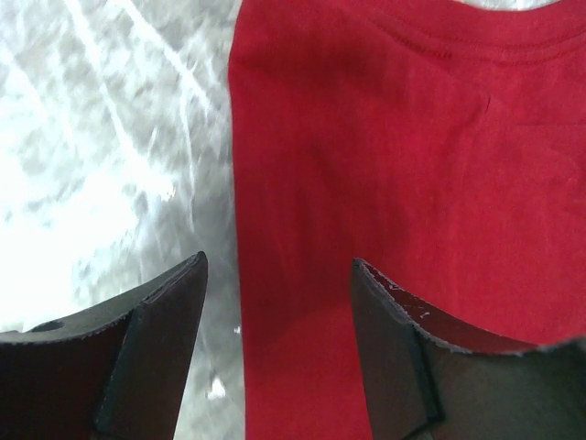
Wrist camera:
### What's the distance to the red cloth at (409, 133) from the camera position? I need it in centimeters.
16.8

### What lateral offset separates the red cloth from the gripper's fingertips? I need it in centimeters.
6.0 right

